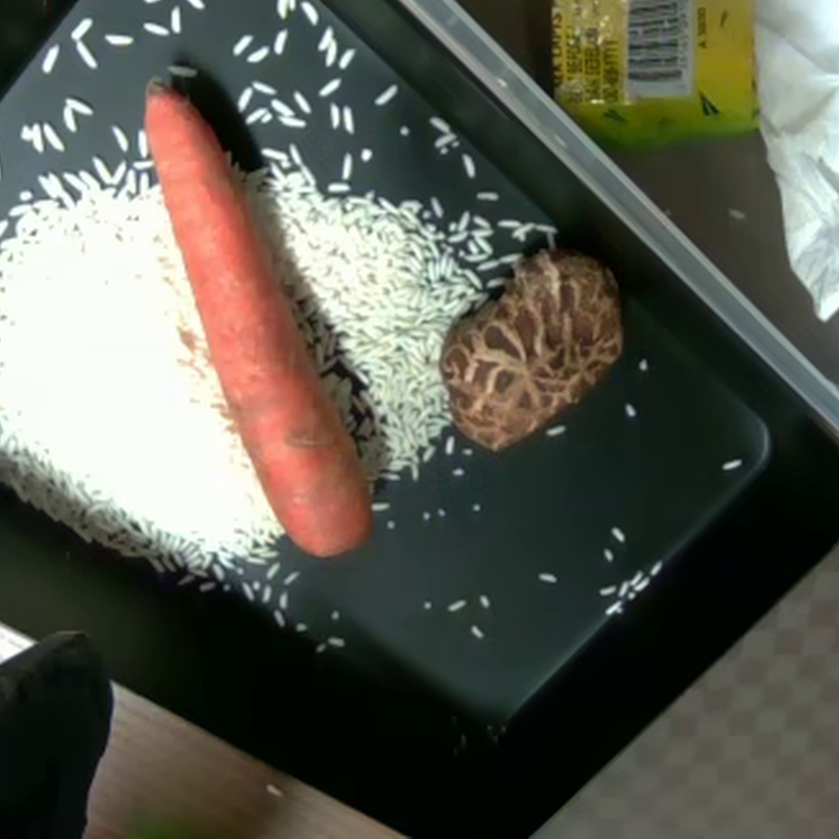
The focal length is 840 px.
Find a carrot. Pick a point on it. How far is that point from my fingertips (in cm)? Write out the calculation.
Where the fingertips would meet: pixel (495, 673), depth ~ 9.5 cm
Carrot: pixel (296, 440), depth ~ 22.9 cm
Ahead = object depth - fingertip depth = 22.9 - 9.5 = 13.4 cm
Right of the fingertips ~ -5.6 cm
Down from the fingertips ~ -1.7 cm
Distance = sqrt(ahead**2 + right**2 + down**2) = sqrt(13.4**2 + (-5.6)**2 + (-1.7)**2) = 14.6 cm
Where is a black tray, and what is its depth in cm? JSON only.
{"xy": [450, 727], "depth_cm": 30.9}
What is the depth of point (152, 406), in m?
0.246
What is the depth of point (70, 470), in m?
0.249
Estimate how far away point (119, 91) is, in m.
0.216
